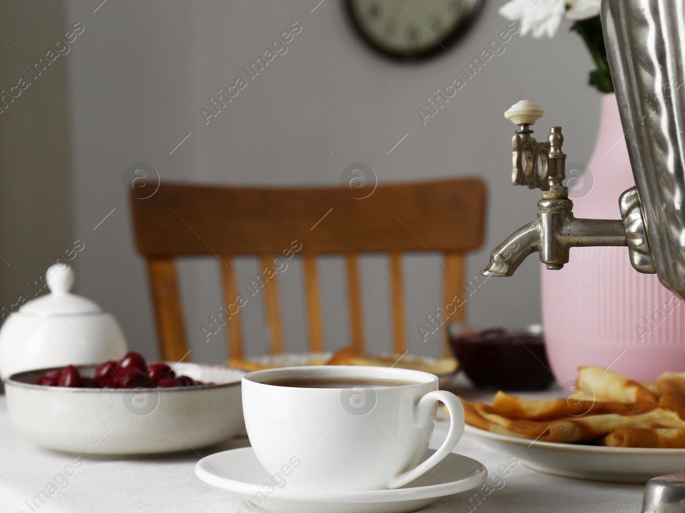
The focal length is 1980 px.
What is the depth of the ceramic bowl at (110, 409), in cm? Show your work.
Edge pixels: (9, 415), (242, 403)
True span ≈ 17.4 cm
Apparent span = √((242 − 9)² + (415 − 403)²) = 233 px
Depth = focal length × true span / apparent span = 1980 × 17.4 / 233 = 147.9 cm
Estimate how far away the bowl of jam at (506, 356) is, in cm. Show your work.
Edge pixels: (453, 354), (546, 357)
True span ≈ 8.1 cm
Apparent span = √((546 − 453)² + (357 − 354)²) = 93 px
Depth = focal length × true span / apparent span = 1980 × 8.1 / 93 = 172.5 cm
